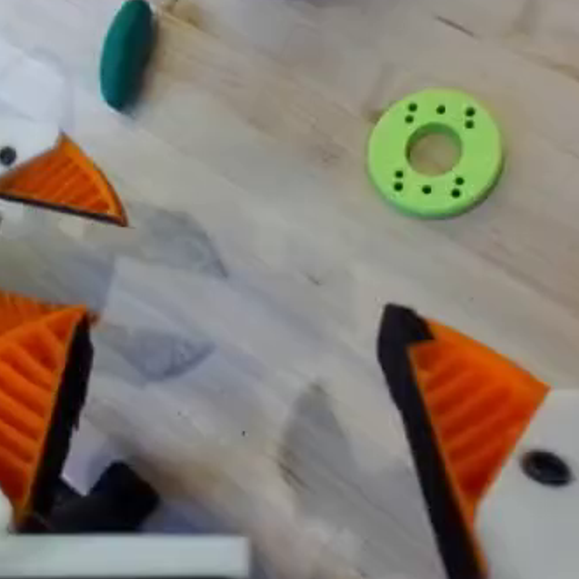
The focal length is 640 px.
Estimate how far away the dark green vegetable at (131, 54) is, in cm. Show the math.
True size ≈ 3.6 cm
Edge pixels: (104, 46), (148, 59)
Size in the image = sqrt((148 - 104)^2 + (59 - 46)^2) = 46 px
Distance from the camera = focal length * true size / size in the image = 640 * 3.6 / 46 = 50.1 cm
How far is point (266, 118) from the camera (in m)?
0.50
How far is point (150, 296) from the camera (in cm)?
50.5
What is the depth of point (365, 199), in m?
0.47
